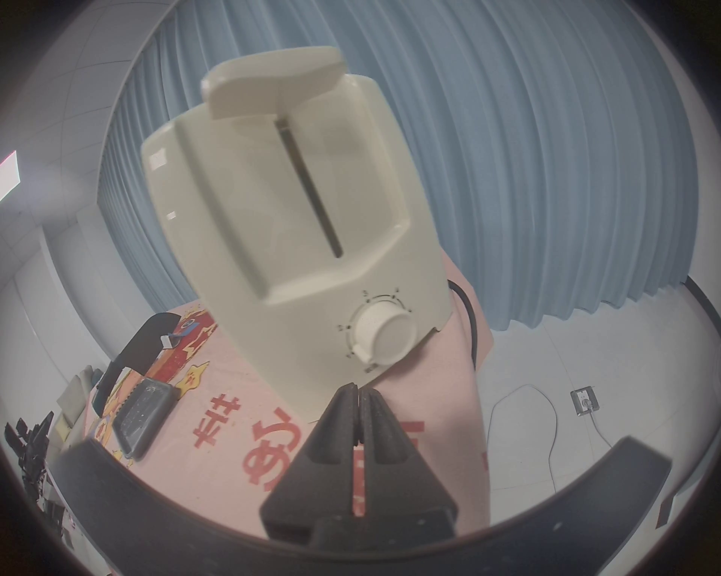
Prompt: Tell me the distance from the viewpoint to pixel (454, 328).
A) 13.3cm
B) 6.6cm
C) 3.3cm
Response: A) 13.3cm

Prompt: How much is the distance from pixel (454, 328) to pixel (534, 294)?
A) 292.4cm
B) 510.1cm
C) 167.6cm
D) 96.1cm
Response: D) 96.1cm

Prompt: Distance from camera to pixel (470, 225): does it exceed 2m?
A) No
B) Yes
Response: A) No

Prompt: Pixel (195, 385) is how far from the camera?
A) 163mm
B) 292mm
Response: A) 163mm

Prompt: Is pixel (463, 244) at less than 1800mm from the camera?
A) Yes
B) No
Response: A) Yes

